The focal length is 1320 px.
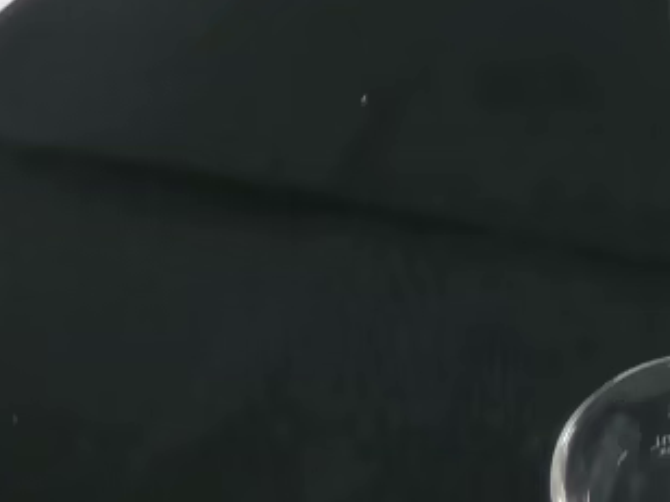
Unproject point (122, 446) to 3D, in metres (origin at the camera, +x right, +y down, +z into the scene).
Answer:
(-0.069, 0.064, 0.452)

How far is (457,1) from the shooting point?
616 mm

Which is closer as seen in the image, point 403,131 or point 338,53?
point 403,131

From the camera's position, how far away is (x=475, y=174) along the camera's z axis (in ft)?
1.703

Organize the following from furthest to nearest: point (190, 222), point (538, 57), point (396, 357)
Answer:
point (538, 57) > point (190, 222) > point (396, 357)

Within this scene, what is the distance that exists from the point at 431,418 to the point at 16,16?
1.184 ft

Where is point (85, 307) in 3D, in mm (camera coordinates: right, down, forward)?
(-91, 20, 507)

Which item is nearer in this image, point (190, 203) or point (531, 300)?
point (531, 300)

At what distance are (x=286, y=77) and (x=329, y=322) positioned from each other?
161mm

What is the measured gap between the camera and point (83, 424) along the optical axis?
1.520ft

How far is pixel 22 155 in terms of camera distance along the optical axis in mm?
591

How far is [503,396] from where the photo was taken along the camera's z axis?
1.418 feet

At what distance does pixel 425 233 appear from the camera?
499mm

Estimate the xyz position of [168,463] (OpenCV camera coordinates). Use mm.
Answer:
(-53, 68, 442)

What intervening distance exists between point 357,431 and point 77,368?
0.111 meters

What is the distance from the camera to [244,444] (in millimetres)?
441

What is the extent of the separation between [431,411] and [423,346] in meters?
0.029

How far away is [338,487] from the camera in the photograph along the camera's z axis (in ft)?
1.377

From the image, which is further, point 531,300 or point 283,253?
point 283,253

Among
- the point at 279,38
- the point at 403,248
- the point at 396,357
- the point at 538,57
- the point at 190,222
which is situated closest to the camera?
the point at 396,357

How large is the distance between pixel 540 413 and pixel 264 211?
15.6 cm

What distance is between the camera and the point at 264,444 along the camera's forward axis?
1.442 ft

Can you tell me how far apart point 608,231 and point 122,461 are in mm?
186
